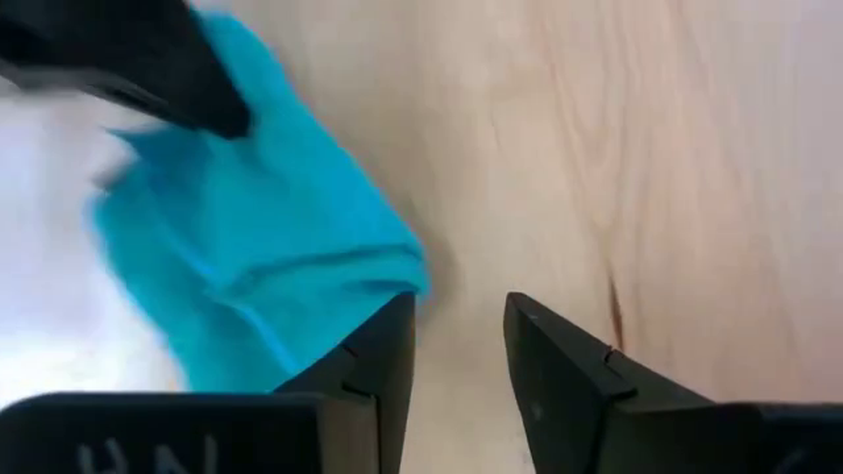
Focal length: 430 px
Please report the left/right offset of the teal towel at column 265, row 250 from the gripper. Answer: Left: 3.0 in.
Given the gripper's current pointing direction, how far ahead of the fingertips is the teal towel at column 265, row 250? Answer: 2.7 in.
